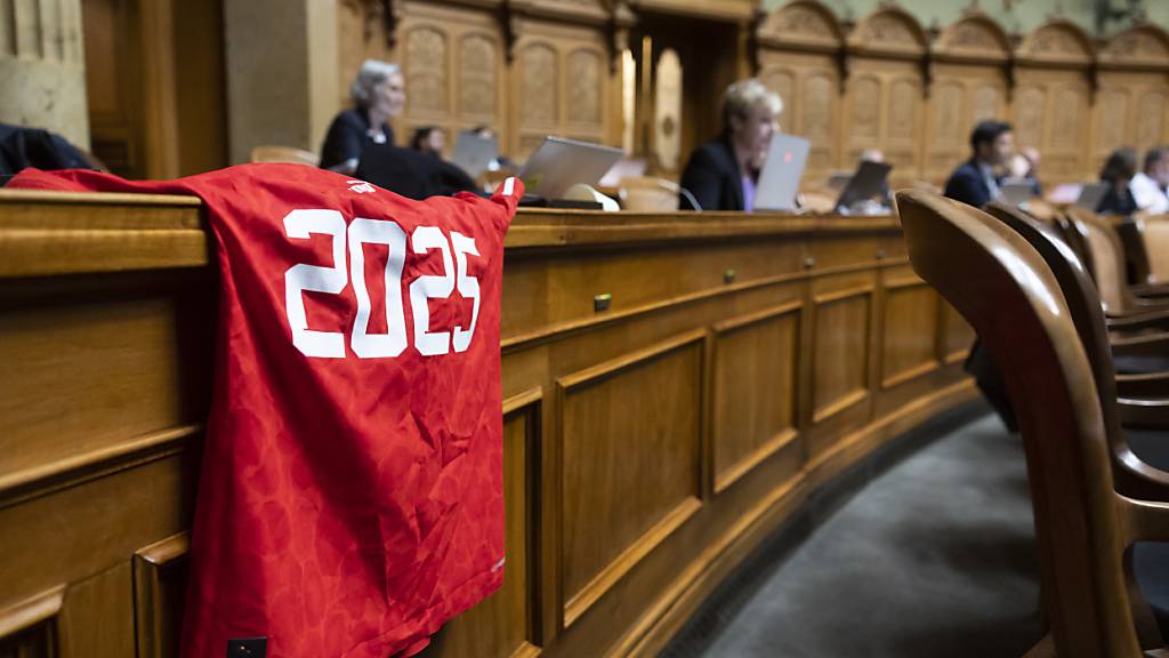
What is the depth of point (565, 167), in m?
1.760
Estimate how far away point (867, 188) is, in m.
3.615
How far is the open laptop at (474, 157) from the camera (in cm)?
419.9
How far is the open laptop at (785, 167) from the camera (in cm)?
299.0
